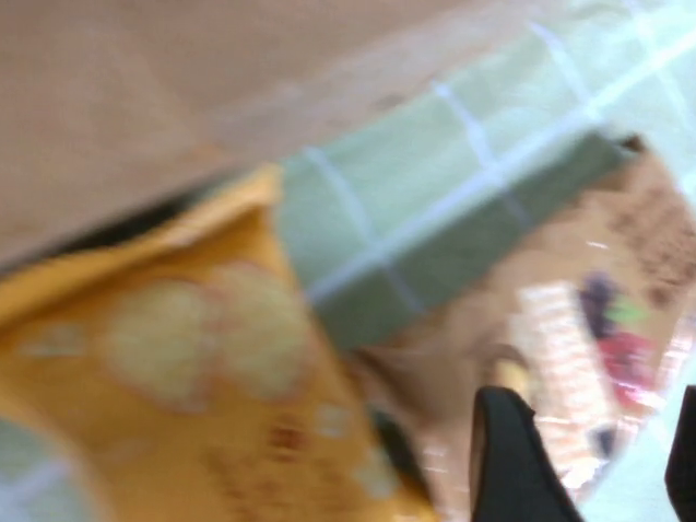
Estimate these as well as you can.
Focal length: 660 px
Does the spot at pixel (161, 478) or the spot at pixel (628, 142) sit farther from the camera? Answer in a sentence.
The spot at pixel (628, 142) sits farther back.
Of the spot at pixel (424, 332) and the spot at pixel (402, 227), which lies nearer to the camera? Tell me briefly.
Closer: the spot at pixel (424, 332)
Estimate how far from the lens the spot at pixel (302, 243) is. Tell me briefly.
17.1 cm.
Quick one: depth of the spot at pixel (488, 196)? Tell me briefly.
About 20.7 cm.
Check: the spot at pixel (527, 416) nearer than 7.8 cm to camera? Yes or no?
no
